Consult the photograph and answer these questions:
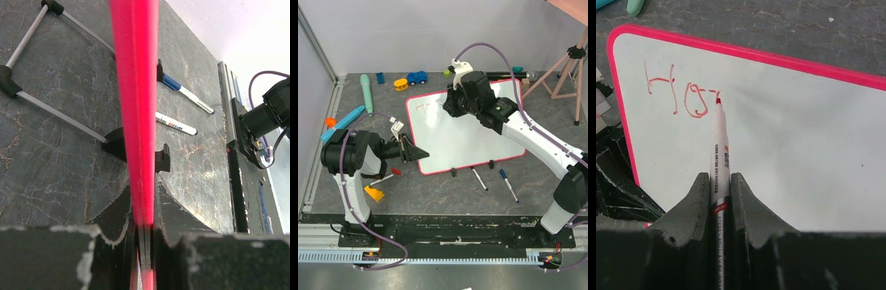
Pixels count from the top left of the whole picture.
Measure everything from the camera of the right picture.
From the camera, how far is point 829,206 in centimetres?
22.4

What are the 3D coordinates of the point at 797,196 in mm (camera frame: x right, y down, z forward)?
(45, 41, 231)

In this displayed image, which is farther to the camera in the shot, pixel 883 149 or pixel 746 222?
pixel 883 149

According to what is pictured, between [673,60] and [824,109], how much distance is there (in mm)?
110

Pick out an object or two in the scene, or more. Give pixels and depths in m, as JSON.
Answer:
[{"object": "red-tipped marker", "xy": [718, 152], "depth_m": 0.140}]

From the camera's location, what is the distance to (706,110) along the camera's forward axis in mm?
216

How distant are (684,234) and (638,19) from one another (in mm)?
502

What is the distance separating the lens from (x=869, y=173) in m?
0.194

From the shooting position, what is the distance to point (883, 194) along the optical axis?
0.199 metres

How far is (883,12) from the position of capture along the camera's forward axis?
40.5cm

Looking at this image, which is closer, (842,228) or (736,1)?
(842,228)

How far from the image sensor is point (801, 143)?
201mm

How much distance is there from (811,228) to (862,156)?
0.287 ft

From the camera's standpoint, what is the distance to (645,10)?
1.580 feet

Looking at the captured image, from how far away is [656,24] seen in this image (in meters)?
0.473

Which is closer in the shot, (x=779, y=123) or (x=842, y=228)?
(x=779, y=123)

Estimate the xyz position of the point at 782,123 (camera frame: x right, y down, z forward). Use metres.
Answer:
(0.028, -0.015, 0.198)

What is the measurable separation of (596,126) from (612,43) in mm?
116
